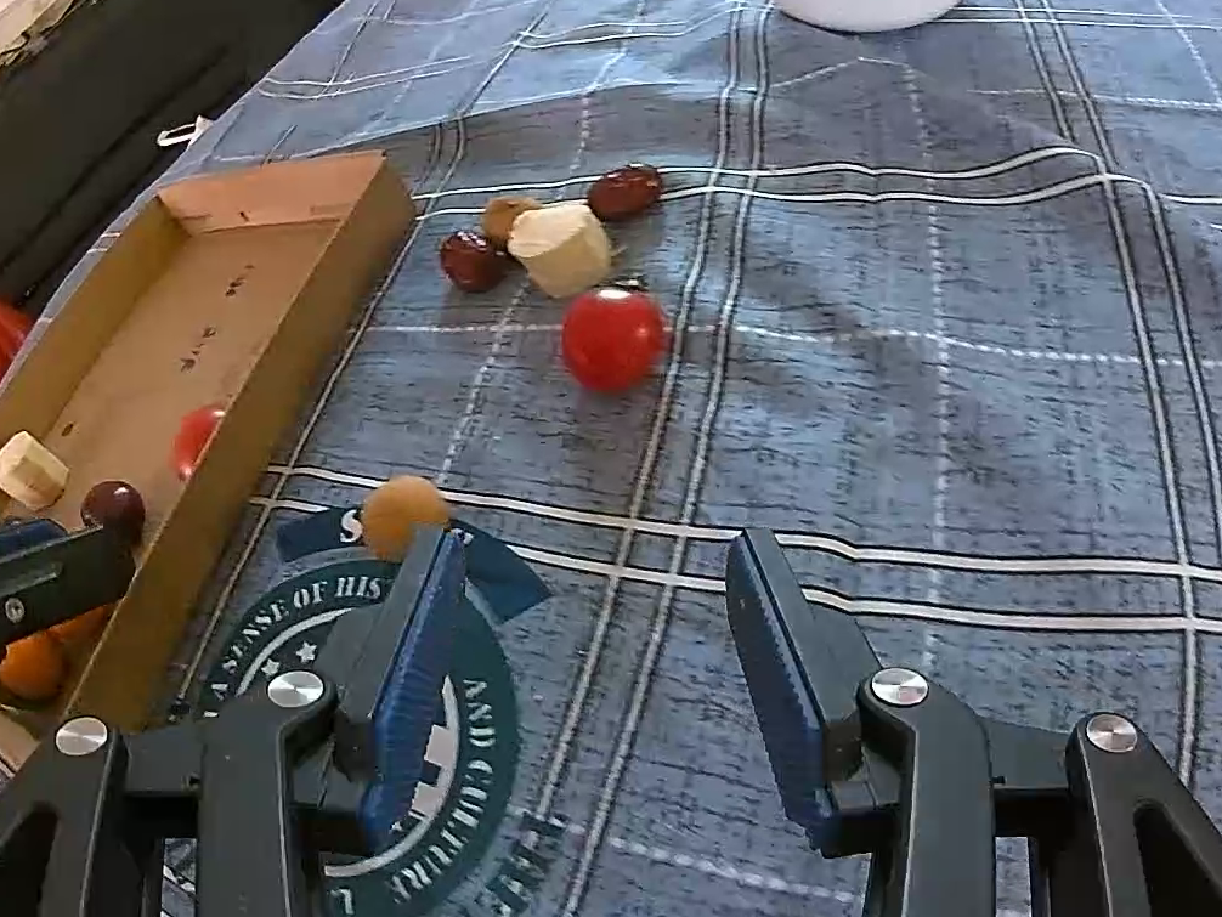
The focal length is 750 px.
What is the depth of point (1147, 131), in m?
0.235
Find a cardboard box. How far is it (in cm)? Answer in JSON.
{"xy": [228, 288], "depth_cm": 36.5}
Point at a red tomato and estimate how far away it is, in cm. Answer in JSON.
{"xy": [614, 332], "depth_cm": 22.8}
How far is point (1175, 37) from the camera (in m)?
0.264
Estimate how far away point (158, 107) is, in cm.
108.5
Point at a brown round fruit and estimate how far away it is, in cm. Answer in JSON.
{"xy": [633, 188], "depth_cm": 28.8}
